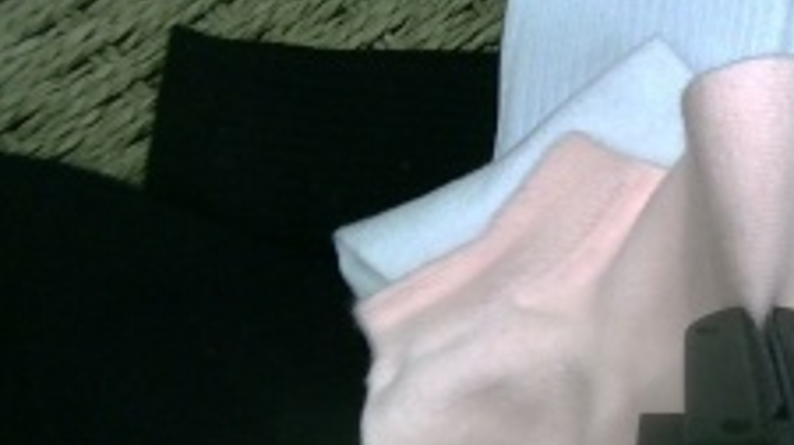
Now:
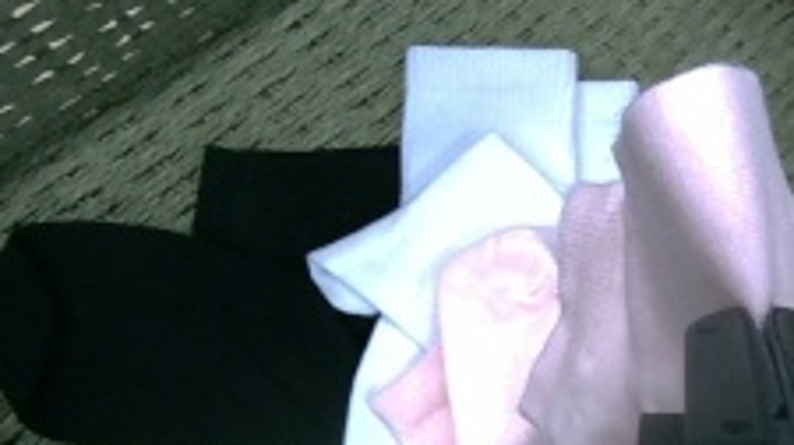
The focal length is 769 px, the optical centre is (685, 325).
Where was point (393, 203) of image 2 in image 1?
[484, 150]
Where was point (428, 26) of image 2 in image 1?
out of view
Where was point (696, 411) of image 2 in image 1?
on the gripper
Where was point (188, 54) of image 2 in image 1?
out of view
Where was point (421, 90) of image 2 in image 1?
out of view
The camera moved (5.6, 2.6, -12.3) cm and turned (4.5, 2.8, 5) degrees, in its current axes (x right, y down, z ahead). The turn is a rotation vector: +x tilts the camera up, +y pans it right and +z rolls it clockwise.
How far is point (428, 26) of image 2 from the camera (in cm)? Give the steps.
In image 1: out of view, so can't triangulate
Estimated depth ≈ 32.8 cm
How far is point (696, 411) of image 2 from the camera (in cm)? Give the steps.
In image 1: it moves with the camera, so can't triangulate
Estimated depth ≈ 8.4 cm
